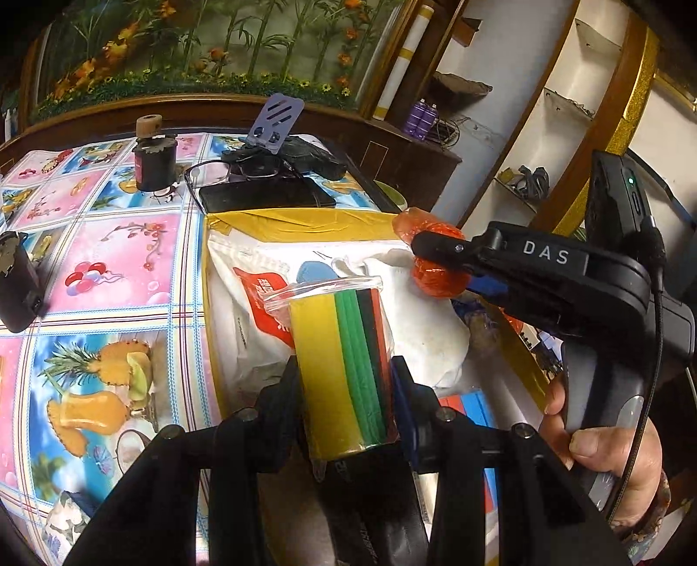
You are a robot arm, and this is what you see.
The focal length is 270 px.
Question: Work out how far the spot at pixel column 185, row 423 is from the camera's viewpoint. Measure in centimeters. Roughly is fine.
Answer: 12 cm

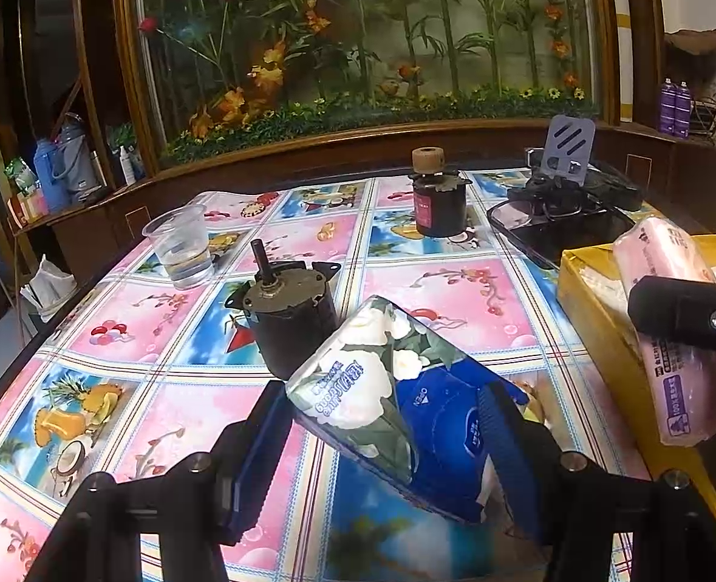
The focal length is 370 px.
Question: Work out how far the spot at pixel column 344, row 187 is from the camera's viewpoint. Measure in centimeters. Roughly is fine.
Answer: 59 cm

